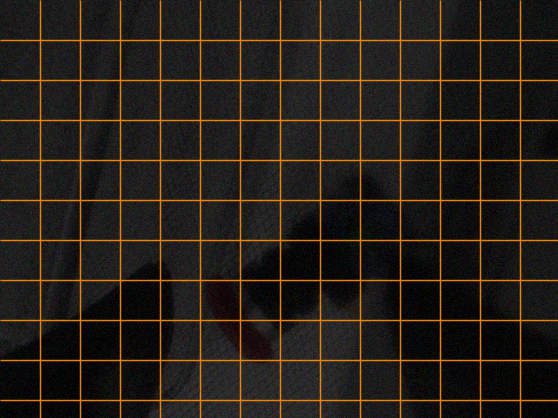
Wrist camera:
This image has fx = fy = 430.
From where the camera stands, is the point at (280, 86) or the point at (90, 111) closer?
the point at (90, 111)
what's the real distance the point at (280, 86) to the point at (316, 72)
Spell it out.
one inch
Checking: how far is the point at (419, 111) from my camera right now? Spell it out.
ten inches
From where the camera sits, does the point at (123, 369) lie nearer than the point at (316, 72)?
yes
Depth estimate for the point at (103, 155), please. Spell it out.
five inches
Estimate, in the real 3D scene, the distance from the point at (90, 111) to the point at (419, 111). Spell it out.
eight inches
